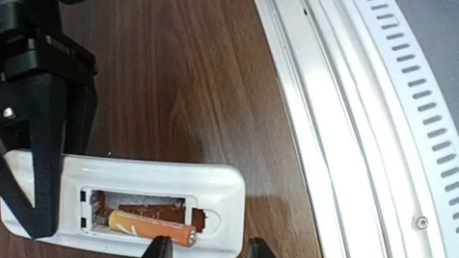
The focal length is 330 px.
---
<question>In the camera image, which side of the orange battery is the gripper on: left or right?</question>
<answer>right</answer>
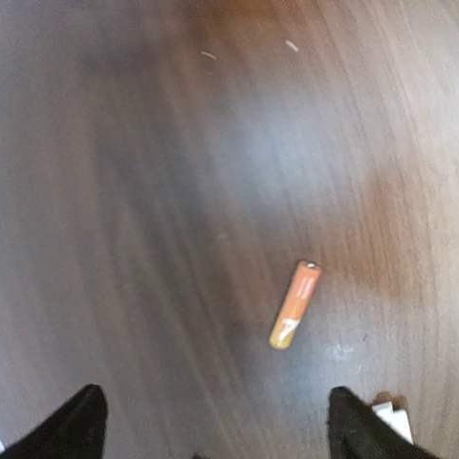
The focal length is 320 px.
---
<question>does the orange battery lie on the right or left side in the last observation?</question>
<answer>right</answer>
